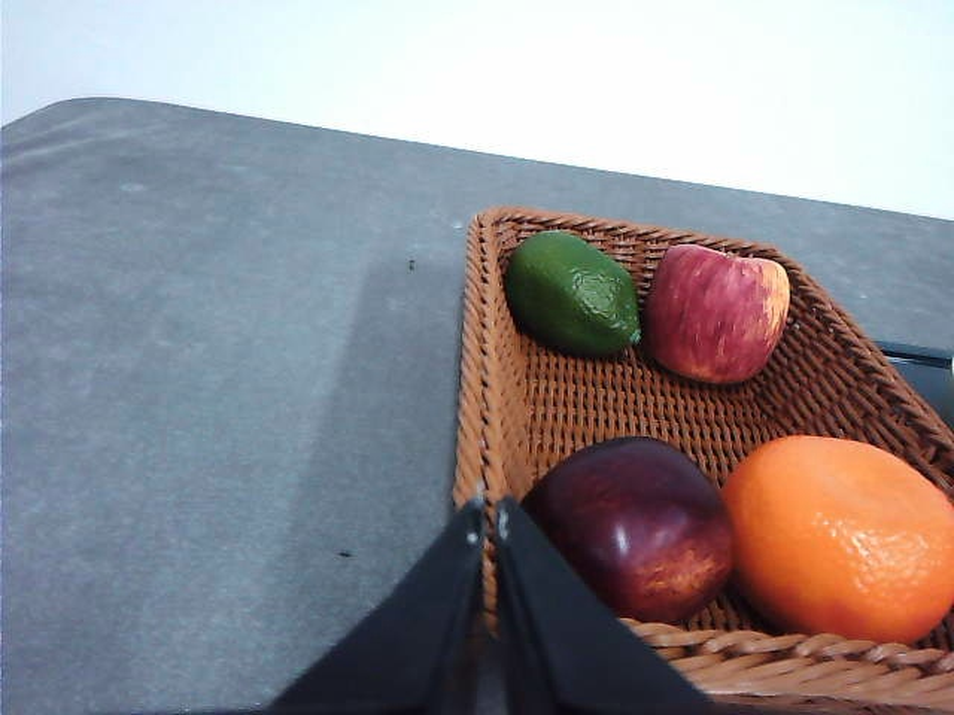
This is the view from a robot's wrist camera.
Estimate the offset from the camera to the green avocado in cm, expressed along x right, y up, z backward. [4.0, 3.1, -34.7]
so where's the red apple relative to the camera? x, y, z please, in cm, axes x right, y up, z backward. [10.7, 2.3, -33.2]
